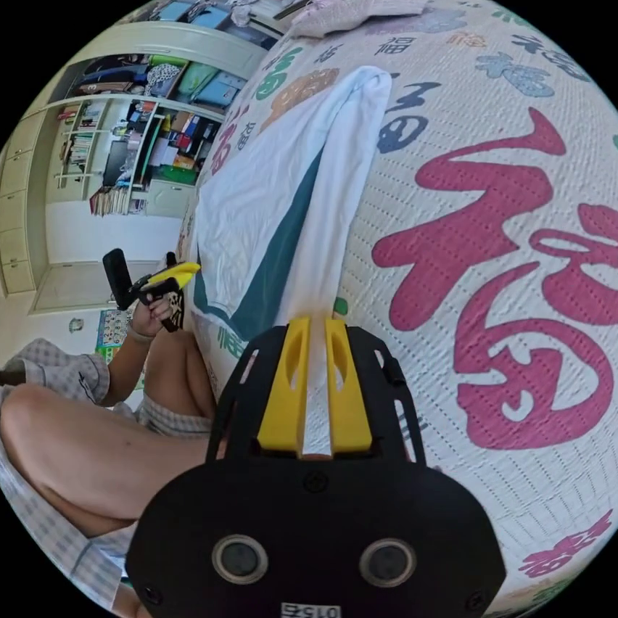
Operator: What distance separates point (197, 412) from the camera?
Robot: 449 mm
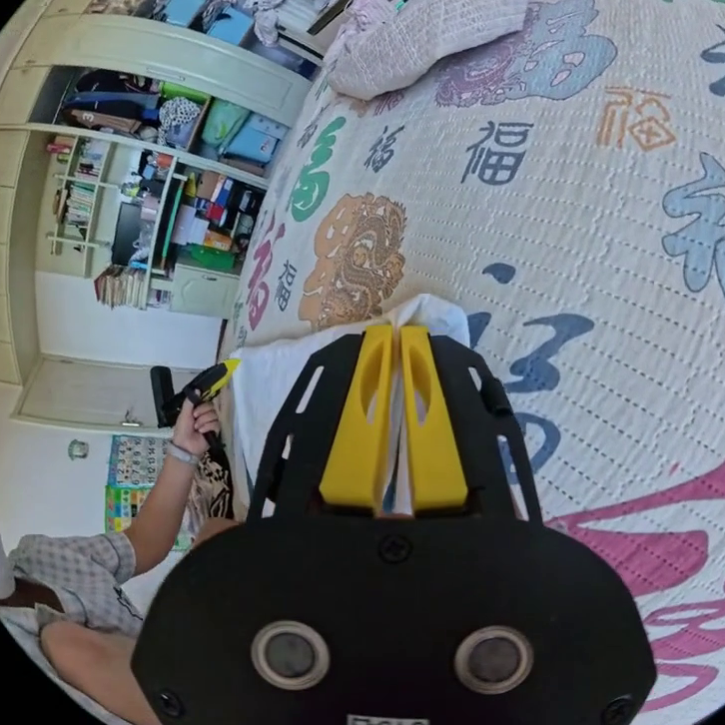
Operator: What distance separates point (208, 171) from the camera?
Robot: 1528 mm
